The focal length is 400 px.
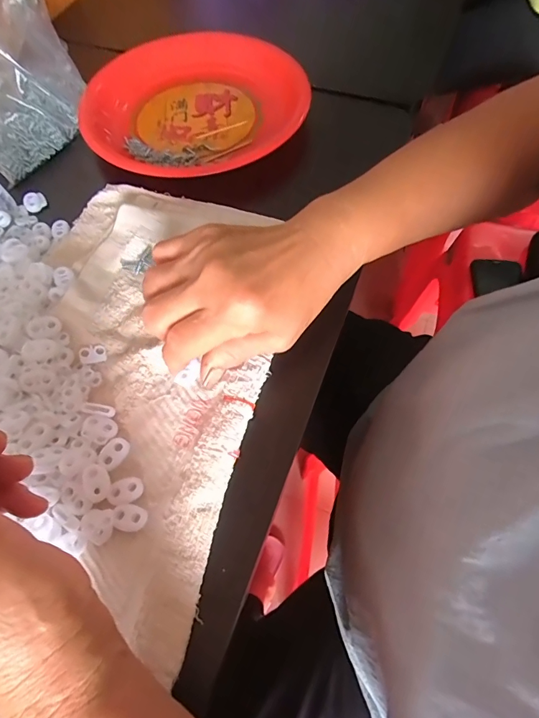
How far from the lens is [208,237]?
23.5cm

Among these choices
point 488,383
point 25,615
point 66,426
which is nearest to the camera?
point 25,615

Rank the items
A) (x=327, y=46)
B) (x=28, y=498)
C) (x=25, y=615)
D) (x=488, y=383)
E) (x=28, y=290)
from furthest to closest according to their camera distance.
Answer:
(x=327, y=46) → (x=28, y=290) → (x=488, y=383) → (x=28, y=498) → (x=25, y=615)

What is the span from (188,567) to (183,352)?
0.125m

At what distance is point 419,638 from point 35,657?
17.0 cm

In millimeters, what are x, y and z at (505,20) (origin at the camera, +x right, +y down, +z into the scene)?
(494, -707, 838)

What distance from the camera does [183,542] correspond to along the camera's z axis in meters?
0.237

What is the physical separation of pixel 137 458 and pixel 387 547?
0.171m

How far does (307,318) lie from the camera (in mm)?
244

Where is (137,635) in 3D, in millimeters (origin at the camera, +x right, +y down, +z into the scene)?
(-72, 151, 219)

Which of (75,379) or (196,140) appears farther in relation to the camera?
(196,140)

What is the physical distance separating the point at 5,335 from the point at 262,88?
363 millimetres

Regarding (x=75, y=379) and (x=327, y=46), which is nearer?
(x=75, y=379)

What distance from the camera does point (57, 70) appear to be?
0.416m

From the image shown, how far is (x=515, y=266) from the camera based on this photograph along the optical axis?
658mm

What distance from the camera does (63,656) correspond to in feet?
0.499

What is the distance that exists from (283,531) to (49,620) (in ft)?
2.759

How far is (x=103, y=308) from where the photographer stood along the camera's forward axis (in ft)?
1.001

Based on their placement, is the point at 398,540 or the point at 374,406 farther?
the point at 374,406

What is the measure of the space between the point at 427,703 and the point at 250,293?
0.211 metres

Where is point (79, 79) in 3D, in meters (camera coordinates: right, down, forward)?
(-0.205, -0.300, 0.431)

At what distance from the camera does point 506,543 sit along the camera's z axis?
0.182 meters

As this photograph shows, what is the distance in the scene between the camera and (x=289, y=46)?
2.327ft
